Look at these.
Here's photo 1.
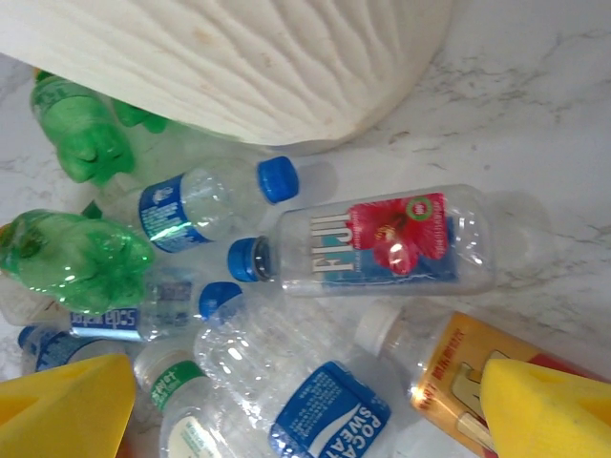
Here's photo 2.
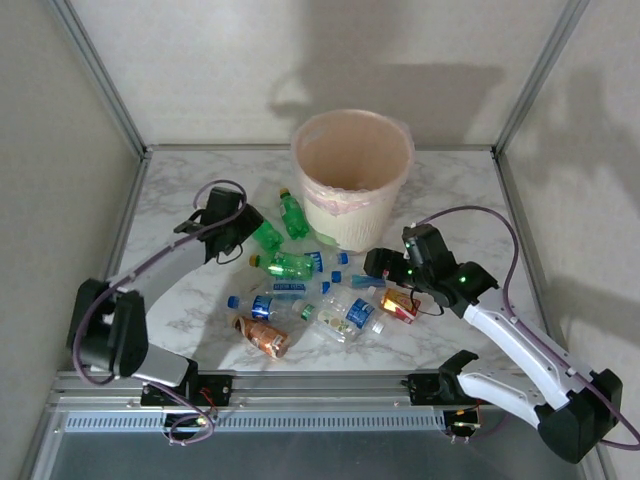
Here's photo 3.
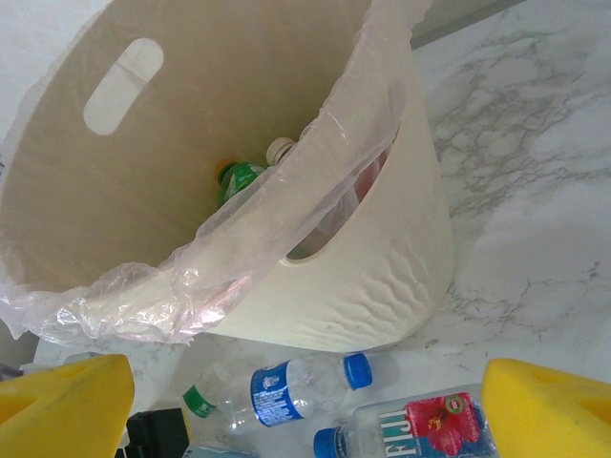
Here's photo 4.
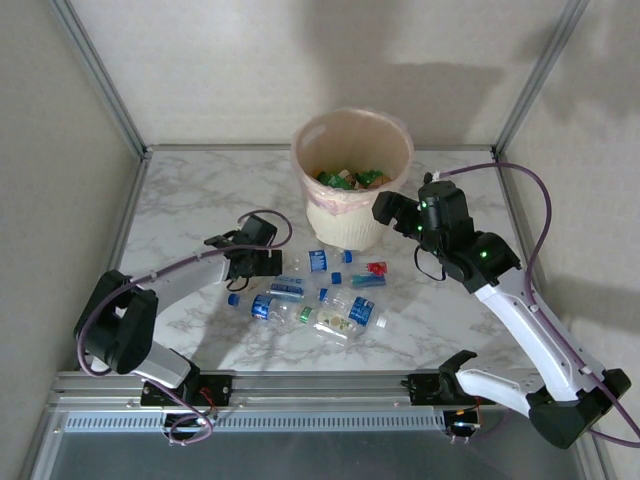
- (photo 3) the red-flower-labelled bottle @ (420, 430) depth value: 28.9 cm
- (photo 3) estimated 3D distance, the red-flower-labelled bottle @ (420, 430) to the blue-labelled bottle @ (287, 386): 12.2 cm
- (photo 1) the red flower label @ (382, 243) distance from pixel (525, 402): 12.5 cm
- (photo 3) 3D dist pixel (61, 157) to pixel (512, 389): 30.7 cm
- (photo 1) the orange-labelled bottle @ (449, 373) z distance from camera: 17.4 cm
